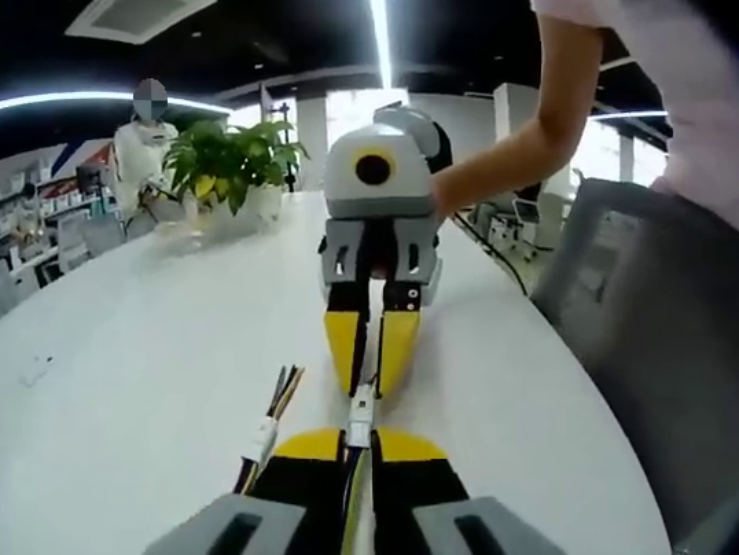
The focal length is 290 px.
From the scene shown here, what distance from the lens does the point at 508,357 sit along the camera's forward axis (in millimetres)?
219

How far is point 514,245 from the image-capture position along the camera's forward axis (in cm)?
338.4

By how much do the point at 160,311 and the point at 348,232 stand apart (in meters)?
0.299

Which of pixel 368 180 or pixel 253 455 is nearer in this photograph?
pixel 253 455

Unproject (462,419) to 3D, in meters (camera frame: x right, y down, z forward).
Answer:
(0.060, 0.091, 0.164)

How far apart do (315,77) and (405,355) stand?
538.9 cm

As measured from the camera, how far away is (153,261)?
1.824 feet

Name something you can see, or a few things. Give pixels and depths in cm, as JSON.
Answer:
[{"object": "white connector", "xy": [360, 418], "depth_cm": 12.5}, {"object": "white table", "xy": [132, 407], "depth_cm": 15.8}]

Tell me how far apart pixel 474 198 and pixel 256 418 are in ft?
0.955

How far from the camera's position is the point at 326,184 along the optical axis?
19.6 cm

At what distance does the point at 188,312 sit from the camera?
31.1 centimetres

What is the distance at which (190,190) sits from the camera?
61.6 cm

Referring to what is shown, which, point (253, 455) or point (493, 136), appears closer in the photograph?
point (253, 455)

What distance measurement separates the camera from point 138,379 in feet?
0.622

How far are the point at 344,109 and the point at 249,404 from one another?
5579 mm

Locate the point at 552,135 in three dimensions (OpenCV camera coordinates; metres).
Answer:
(0.230, -0.182, 0.279)

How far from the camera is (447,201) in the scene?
0.279 m

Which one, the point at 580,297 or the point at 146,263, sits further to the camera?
the point at 146,263
